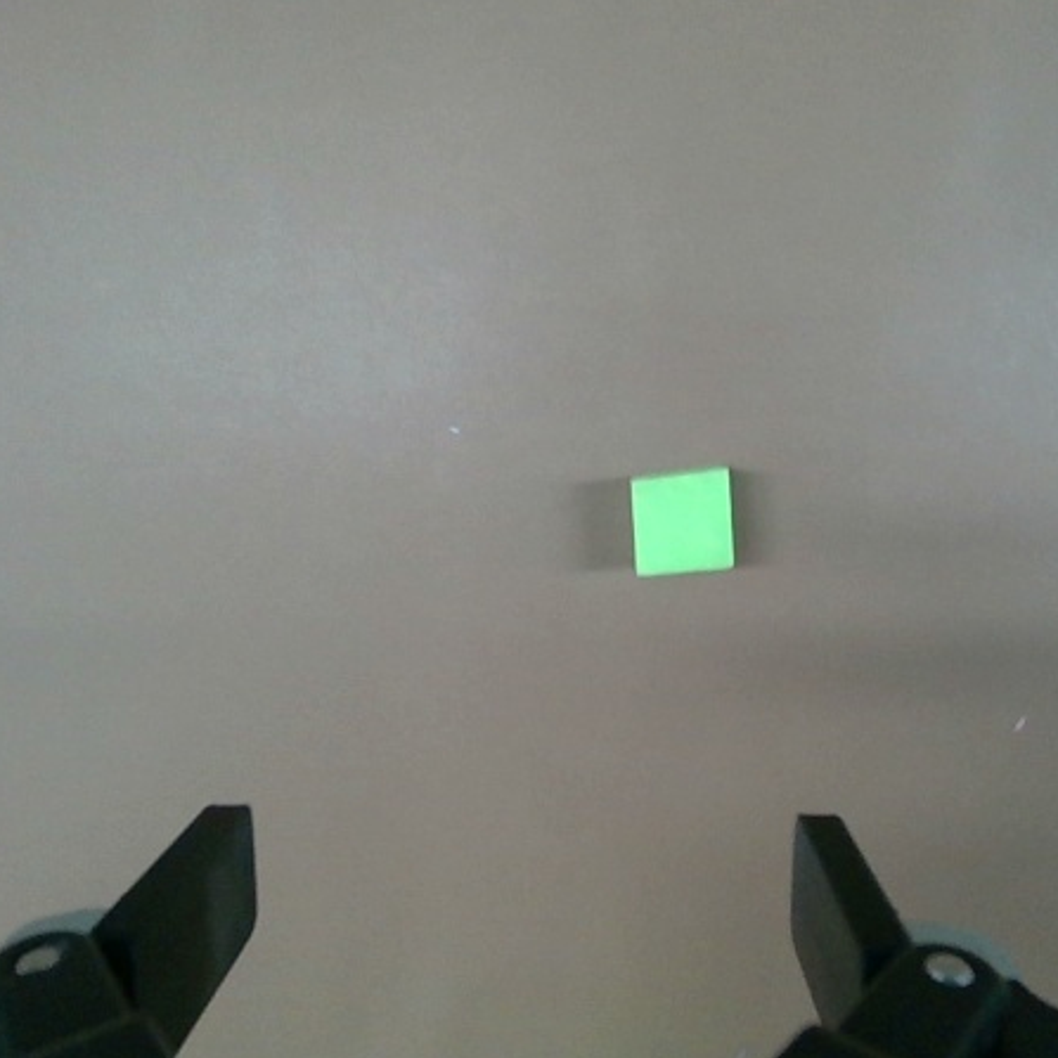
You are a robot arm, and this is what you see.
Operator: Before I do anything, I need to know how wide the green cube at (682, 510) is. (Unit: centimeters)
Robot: 5.7 centimeters
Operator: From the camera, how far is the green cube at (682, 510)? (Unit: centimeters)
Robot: 55.8 centimeters
